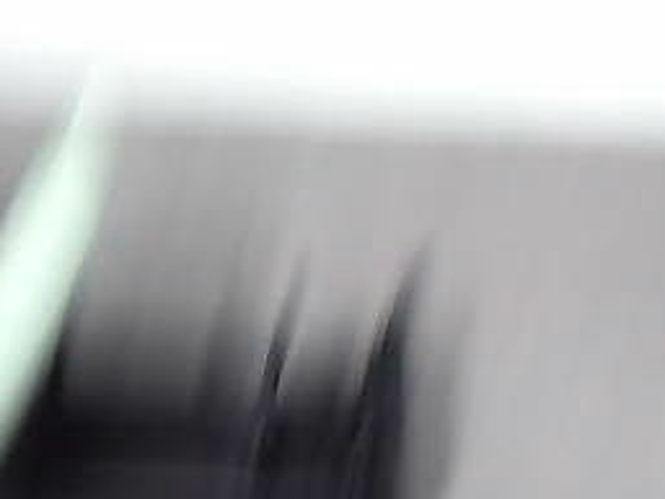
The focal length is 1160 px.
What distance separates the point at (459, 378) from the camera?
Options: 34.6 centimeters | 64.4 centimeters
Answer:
64.4 centimeters
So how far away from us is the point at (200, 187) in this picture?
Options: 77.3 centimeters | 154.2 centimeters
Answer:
77.3 centimeters
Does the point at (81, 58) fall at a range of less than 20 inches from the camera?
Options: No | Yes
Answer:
No
